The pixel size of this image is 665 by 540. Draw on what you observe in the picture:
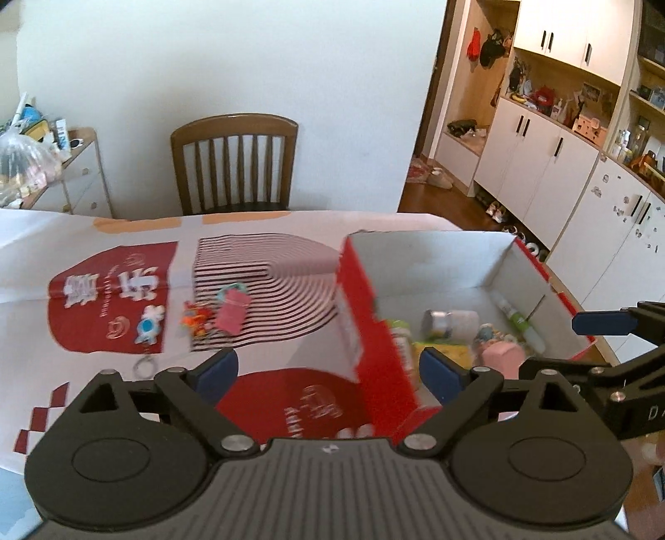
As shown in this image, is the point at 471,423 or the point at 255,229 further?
the point at 255,229

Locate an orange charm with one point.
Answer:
[195, 322]

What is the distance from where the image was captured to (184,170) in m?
0.958

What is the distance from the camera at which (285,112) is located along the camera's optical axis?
1002 millimetres

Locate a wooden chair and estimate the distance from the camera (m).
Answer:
(235, 162), 1.073 m

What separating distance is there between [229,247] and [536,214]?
6.992ft

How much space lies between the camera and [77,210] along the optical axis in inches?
28.76

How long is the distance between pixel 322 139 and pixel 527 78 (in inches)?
79.39

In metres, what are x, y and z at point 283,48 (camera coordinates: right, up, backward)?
(-0.154, 0.766, -0.833)

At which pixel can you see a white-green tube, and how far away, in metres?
(520, 320), 0.391 metres

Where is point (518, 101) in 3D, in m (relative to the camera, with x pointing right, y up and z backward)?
(1.471, 1.361, -1.796)

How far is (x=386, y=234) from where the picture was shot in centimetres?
36.0

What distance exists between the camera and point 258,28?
75.7 centimetres

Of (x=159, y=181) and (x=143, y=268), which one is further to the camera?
(x=159, y=181)

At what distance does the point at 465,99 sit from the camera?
244.1 cm

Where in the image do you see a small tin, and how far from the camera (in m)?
[437, 322], 0.361 m

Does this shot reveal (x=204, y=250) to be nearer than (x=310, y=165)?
Yes

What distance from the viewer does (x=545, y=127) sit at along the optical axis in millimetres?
1563

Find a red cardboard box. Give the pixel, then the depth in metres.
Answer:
[370, 341], 0.294 metres

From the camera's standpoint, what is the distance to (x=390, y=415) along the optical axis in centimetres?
25.0

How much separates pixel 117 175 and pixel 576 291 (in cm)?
252.1

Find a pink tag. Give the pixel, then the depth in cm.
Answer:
(233, 314), 35.1 cm

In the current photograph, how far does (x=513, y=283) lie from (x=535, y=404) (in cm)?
42.4
